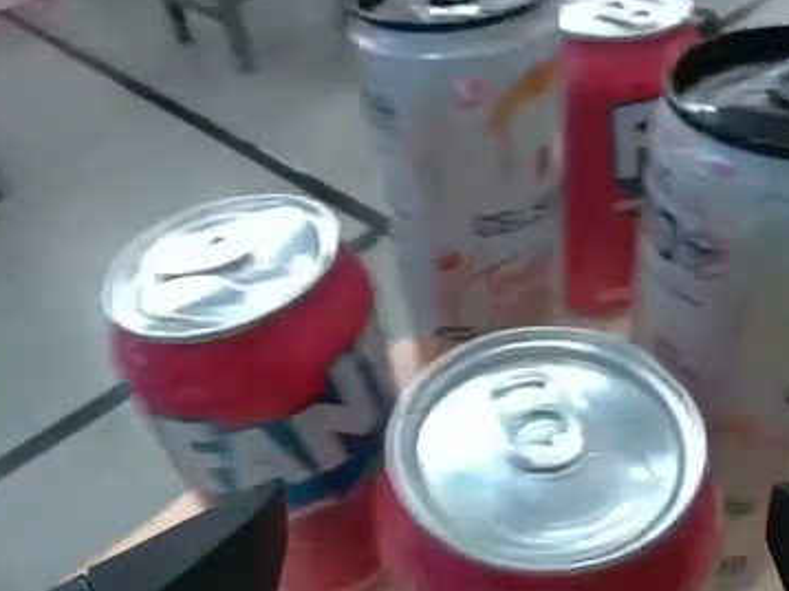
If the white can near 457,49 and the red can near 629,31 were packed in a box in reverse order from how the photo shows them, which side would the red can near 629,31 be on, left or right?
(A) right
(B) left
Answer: B
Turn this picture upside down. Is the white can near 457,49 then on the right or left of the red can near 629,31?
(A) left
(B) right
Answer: B
